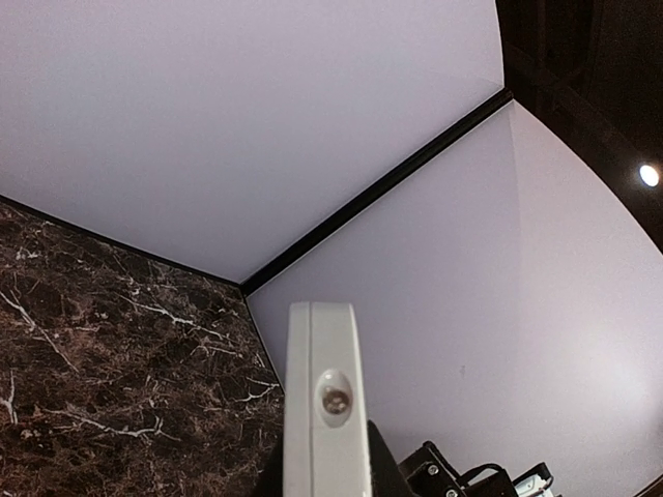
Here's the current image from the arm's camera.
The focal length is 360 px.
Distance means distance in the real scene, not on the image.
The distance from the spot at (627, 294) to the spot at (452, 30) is 68.5cm.
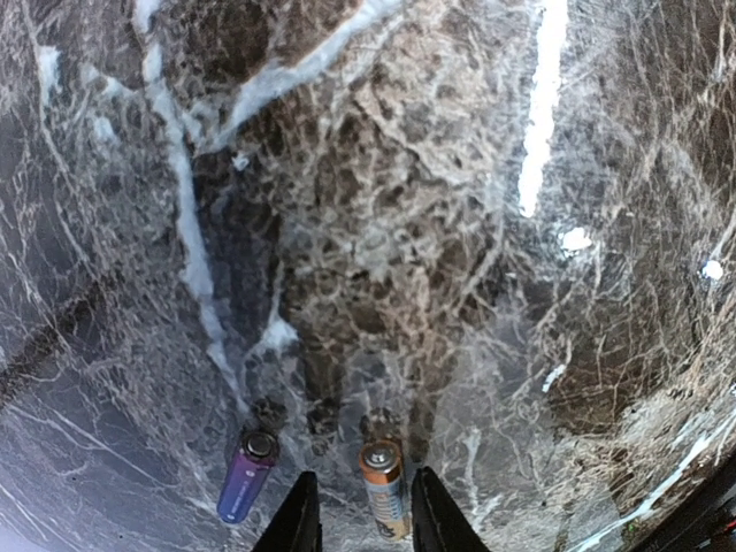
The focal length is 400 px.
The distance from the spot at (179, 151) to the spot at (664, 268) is 9.6cm.
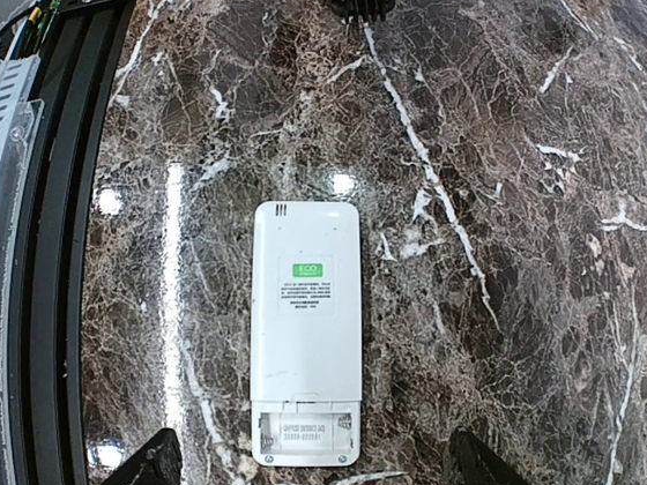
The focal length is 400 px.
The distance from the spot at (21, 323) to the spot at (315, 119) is 22.8cm.
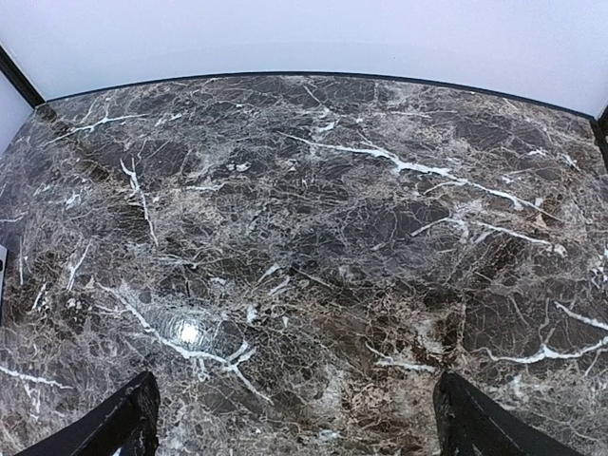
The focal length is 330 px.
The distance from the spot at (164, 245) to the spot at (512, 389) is 35.6cm.
